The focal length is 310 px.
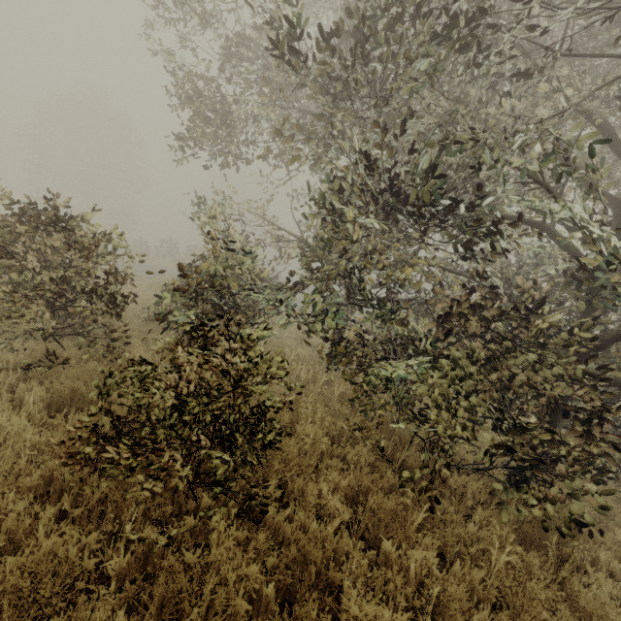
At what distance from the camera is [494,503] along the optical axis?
188 inches

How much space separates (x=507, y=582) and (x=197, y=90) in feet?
35.3

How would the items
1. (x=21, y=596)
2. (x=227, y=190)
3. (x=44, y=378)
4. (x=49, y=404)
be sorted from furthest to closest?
(x=227, y=190) > (x=44, y=378) > (x=49, y=404) > (x=21, y=596)

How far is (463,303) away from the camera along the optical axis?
169 inches

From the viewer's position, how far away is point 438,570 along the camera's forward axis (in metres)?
3.47

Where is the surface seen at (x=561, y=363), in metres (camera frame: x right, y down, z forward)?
(2.95, 0.62, 3.65)

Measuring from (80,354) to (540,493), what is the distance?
828cm

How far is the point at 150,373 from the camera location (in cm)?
328

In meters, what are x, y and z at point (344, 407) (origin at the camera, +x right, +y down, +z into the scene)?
(0.76, 2.14, 6.89)

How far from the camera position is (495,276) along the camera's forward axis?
787 centimetres

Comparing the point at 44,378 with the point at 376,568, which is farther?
the point at 44,378

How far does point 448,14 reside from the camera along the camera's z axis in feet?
10.3

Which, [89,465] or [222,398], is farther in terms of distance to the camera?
[89,465]

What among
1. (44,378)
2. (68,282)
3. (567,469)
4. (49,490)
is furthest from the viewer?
(68,282)

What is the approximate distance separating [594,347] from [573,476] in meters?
2.04

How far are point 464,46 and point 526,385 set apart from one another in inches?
159

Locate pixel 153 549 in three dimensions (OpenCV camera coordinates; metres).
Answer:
(-1.40, 2.14, 2.78)

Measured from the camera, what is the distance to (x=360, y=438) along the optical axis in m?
5.21

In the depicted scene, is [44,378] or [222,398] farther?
[44,378]

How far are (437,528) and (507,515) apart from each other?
0.99 metres
